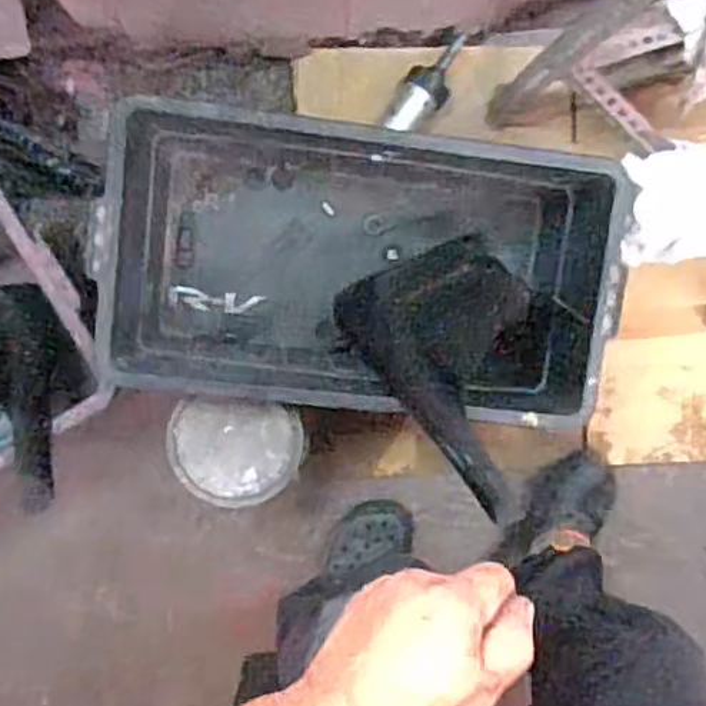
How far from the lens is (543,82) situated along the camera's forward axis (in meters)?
1.079

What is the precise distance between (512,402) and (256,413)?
1.146 feet

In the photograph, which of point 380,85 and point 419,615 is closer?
point 419,615

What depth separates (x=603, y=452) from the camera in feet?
4.073

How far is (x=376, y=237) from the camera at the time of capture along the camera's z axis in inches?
46.45

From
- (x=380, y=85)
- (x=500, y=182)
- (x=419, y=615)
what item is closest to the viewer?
(x=419, y=615)

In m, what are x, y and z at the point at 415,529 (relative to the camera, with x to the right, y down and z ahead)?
(0.093, 0.264, 1.243)

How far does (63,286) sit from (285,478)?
354 mm

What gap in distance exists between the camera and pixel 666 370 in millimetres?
1238

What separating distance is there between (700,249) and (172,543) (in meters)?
0.869

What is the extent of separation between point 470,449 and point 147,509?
0.503 m

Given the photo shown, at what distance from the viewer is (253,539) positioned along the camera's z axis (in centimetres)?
131.3

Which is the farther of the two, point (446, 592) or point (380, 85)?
point (380, 85)

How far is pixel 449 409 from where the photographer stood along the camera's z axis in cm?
117.4

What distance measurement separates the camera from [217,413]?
1.074 metres

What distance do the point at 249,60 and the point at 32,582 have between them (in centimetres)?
83.4

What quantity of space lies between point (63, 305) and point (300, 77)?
503 millimetres

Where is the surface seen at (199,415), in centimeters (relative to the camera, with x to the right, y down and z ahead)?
(-19.5, 8.0, 107.5)

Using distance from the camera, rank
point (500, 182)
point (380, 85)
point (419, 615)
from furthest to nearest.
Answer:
point (380, 85) > point (500, 182) > point (419, 615)

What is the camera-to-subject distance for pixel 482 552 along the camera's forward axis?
1.175m

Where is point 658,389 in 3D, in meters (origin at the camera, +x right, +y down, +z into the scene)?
(0.455, 0.055, 1.239)

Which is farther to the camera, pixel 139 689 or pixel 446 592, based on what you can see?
pixel 139 689

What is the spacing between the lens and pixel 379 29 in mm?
1230
